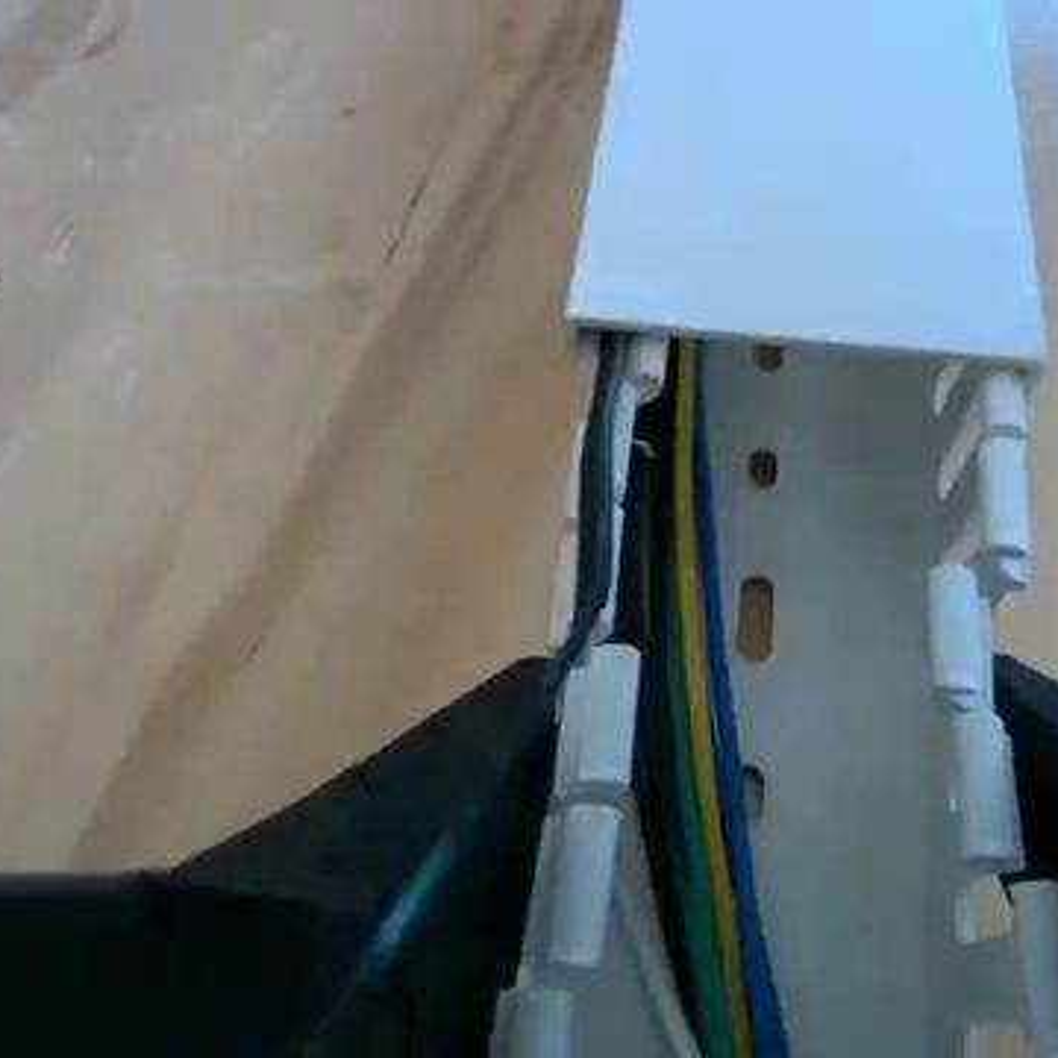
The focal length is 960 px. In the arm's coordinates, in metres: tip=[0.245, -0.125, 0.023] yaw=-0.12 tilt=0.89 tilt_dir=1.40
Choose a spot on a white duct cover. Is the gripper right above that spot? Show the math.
White duct cover: pixel (812, 160)
Spot straight below the gripper: (716, 746)
Error right in the image: about 0.008 m
Error up in the image: about 0.054 m
Image right, in the arm's axes = (cos(yaw), sin(yaw)) = (cos(-0.12), sin(-0.12)) = (0.993, -0.120)
Image up, in the arm's axes = (-sin(yaw), cos(yaw)) = (0.120, 0.993)
Move = error right * image right + error up * image up = 0.008 * (0.993, -0.120) + 0.054 * (0.120, 0.993) = (0.014, 0.053) m
Target = tip + move = (0.245, -0.125) + (0.014, 0.053) = (0.259, -0.072) m
Length of the move = sqrt(0.014^2 + 0.053^2) = 0.055 m
Lined up (within 0.02 m)? 0.055 >= 0.02, so no
